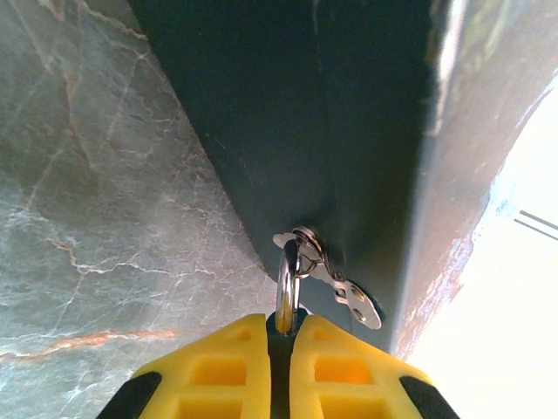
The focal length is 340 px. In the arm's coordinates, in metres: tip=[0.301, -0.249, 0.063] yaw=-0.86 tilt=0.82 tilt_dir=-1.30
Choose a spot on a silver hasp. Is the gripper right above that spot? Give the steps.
Silver hasp: at (336, 284)
Where the gripper would land: (175, 236)
Gap right in the image: about 0.024 m
Gap up in the image: about 0.002 m
Image right, in the arm's axes = (cos(yaw), sin(yaw)) = (cos(-0.86), sin(-0.86)) = (0.652, -0.758)
Image up, in the arm's axes = (-sin(yaw), cos(yaw)) = (0.758, 0.652)
Move = gap right * image right + gap up * image up = 0.024 * (0.652, -0.758) + 0.002 * (0.758, 0.652) = (0.017, -0.017) m
Goal = tip + move = (0.301, -0.249) + (0.017, -0.017) = (0.318, -0.266) m
Length of the move = sqrt(0.017^2 + (-0.017)^2) = 0.024 m
Lined up (within 0.02 m)? 0.024 >= 0.02, so no
